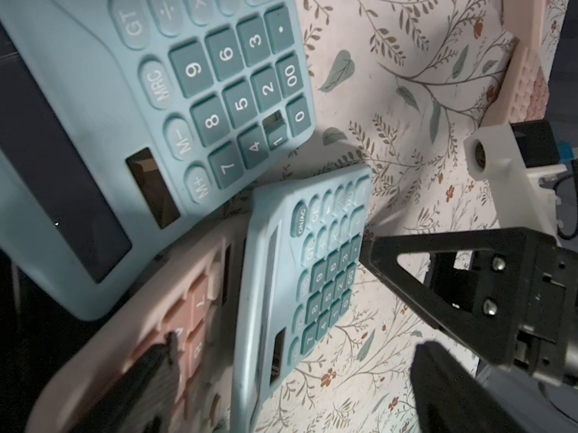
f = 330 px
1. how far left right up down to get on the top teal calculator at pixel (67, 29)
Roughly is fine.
7 centimetres left, then 8 centimetres up
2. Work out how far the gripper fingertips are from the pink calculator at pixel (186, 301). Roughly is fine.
about 4 centimetres
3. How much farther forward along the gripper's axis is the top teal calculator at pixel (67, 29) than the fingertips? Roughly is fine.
about 5 centimetres
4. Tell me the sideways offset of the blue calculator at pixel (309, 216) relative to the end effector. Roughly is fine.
1 centimetre right
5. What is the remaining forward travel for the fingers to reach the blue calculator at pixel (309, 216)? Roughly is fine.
about 8 centimetres
